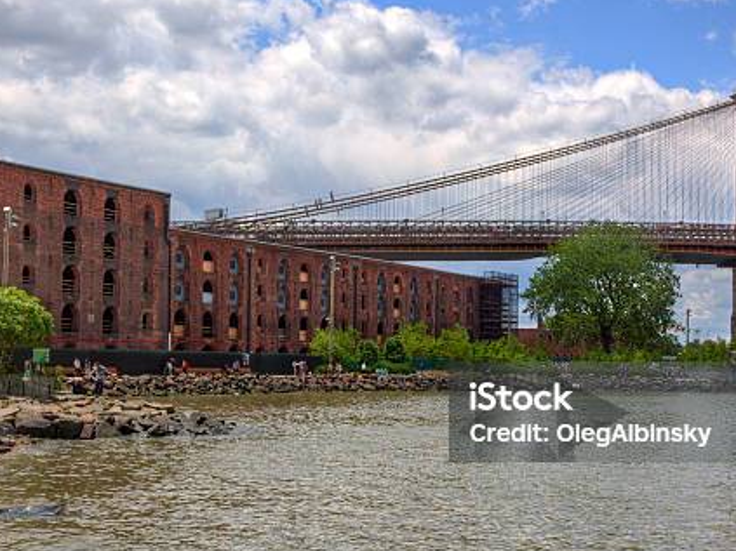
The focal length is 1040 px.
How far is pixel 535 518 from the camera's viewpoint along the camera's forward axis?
18502 millimetres

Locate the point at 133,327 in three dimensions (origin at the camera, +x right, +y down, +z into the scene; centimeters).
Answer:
(-1752, 390, 7695)

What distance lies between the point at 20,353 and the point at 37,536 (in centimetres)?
4396

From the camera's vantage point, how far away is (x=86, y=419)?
33544 millimetres

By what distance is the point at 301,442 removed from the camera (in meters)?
33.0

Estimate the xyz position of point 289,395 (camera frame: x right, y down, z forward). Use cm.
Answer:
(-507, 778, 6687)

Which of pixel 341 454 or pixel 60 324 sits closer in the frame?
pixel 341 454

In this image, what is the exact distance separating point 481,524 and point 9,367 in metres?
38.9

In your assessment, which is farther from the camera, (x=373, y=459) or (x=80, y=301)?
(x=80, y=301)

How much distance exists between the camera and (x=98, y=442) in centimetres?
3161

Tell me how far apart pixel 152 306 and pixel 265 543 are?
212 feet

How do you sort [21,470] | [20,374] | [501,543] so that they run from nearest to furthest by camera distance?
[501,543] < [21,470] < [20,374]

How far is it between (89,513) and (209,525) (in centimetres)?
245

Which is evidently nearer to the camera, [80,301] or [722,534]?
[722,534]

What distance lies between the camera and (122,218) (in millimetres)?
76273

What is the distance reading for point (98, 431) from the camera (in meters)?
33.3

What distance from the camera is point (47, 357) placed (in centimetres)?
5367

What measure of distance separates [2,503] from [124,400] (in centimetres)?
2623

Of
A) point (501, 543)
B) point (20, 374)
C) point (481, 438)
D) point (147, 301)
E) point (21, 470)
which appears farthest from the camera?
point (147, 301)

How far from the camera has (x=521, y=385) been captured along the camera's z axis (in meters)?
65.4

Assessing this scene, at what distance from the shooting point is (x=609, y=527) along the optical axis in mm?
17597

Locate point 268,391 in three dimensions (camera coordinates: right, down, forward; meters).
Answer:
(-6.54, 7.69, 68.04)

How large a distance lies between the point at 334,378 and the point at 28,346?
2787 cm
